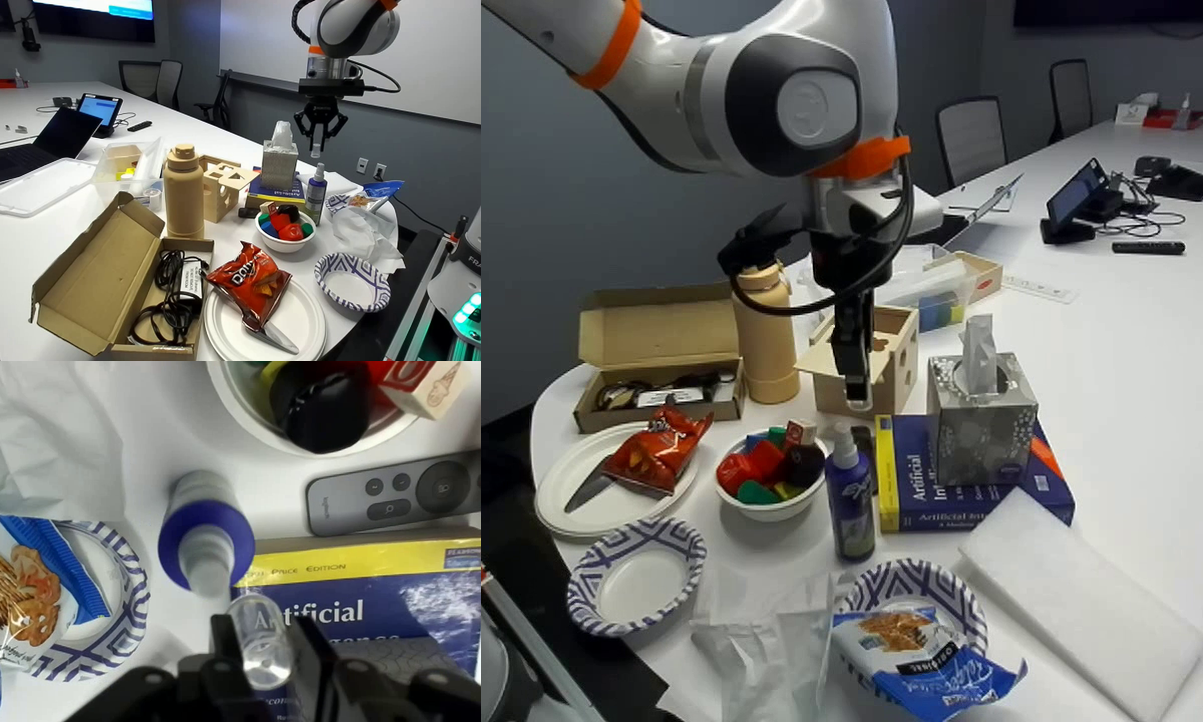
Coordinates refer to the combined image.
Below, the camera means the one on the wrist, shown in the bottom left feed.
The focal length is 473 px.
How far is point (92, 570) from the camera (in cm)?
39.8
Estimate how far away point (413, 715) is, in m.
0.10
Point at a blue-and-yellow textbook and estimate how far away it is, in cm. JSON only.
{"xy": [378, 587], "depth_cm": 34.4}
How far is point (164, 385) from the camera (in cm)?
34.0
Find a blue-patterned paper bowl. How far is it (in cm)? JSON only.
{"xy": [129, 619], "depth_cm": 38.3}
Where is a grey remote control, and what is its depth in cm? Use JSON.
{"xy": [403, 492], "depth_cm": 35.2}
